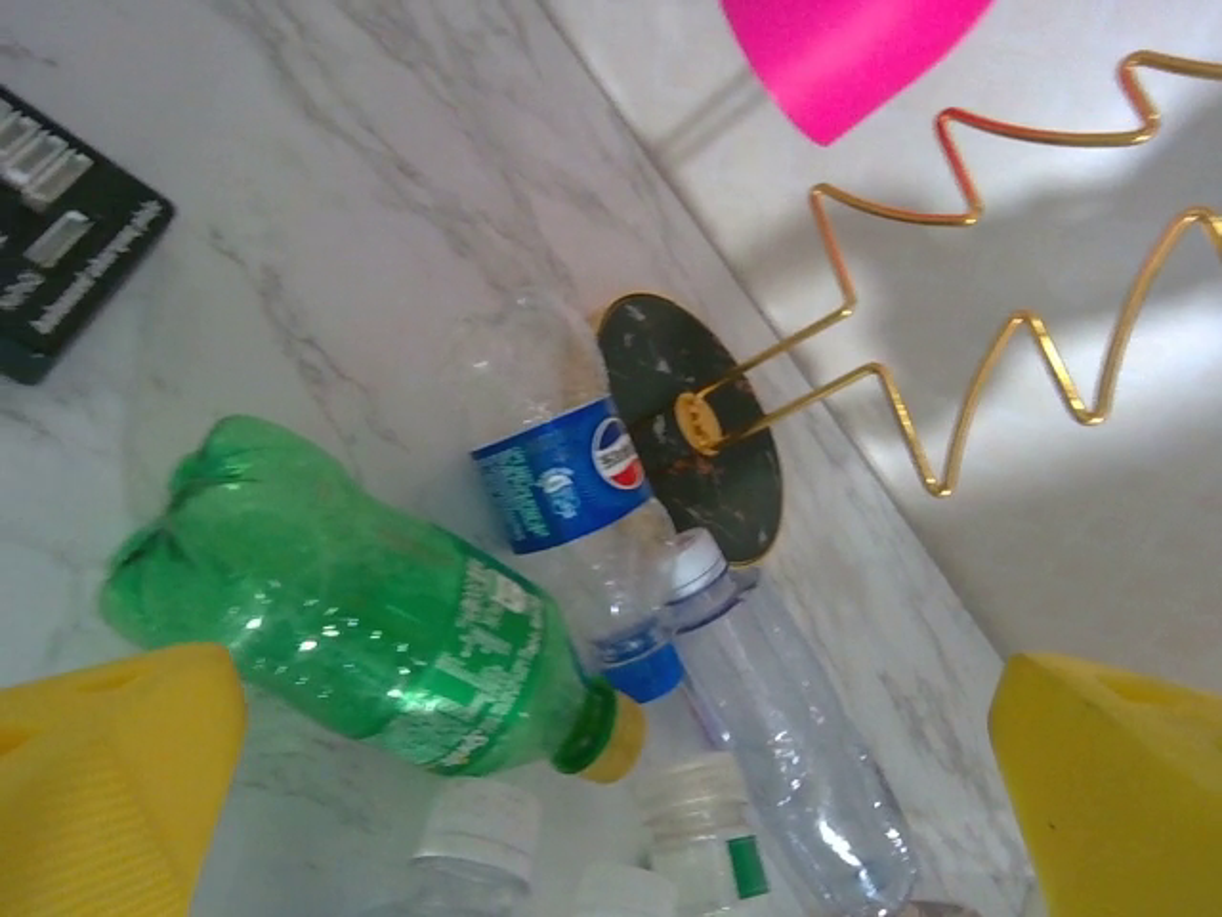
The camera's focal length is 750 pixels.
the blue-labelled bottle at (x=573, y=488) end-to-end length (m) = 0.15
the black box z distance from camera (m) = 0.20
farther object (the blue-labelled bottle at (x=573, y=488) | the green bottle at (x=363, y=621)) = blue-labelled bottle
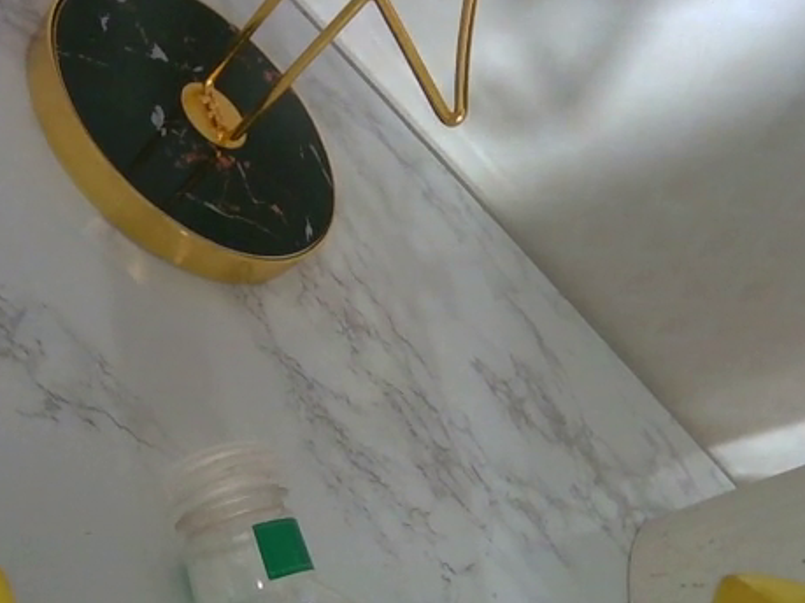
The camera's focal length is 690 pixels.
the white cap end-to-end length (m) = 0.04
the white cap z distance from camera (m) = 0.23
